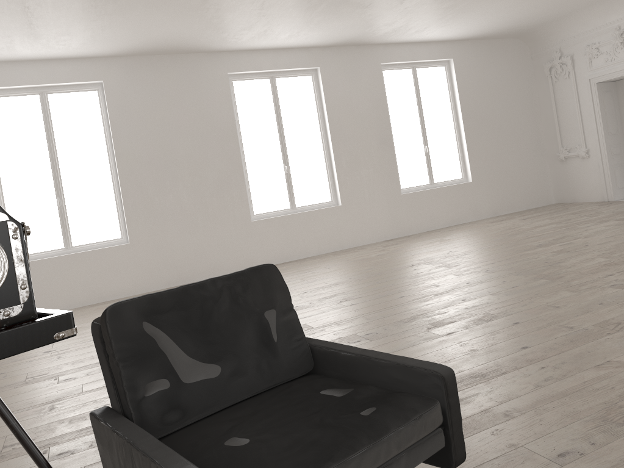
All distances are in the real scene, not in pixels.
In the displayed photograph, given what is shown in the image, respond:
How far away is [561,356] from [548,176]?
982 cm

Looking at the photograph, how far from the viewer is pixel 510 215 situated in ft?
36.9

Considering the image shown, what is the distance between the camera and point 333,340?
4.49 metres

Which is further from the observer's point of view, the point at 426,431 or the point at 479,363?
the point at 479,363

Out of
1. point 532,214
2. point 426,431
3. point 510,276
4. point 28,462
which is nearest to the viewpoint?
point 426,431

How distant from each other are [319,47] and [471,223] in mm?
4645

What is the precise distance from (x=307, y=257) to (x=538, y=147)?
6.14 metres

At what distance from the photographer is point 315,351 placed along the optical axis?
2.41 meters

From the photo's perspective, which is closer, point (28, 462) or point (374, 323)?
point (28, 462)

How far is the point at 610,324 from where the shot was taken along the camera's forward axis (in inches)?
150

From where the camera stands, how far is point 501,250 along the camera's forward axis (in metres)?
7.37

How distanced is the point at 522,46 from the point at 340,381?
11.7 metres

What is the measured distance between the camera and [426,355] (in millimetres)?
3796

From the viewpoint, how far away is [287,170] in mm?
9781

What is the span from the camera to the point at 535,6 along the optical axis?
9.37 meters

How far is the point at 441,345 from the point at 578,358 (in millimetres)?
925

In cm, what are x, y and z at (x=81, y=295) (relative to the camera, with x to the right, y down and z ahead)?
(-354, 94, 839)

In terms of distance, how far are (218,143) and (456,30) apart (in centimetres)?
515

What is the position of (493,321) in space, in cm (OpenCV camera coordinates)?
(142, 68, 430)

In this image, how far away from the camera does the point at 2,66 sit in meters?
7.86

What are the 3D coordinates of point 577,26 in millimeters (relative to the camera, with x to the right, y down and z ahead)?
(5414, -4223, 10697)

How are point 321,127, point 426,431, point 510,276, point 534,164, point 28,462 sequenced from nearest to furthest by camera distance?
point 426,431 → point 28,462 → point 510,276 → point 321,127 → point 534,164

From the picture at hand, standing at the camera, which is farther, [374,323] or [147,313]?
[374,323]
